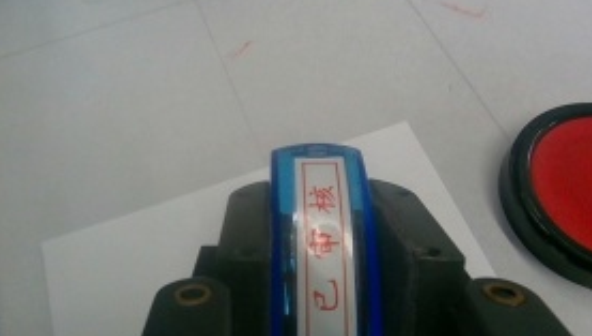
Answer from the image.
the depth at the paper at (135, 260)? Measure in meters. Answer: The depth is 0.163 meters.
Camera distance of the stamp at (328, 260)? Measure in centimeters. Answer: 8.6 centimeters or so.
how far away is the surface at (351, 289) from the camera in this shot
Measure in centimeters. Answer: Roughly 8.5 centimeters.
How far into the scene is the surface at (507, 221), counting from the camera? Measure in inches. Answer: It's 6.6 inches away.
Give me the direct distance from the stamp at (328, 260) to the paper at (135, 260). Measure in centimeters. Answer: Best guess: 10.1 centimeters.
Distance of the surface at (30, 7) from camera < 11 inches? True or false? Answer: True.
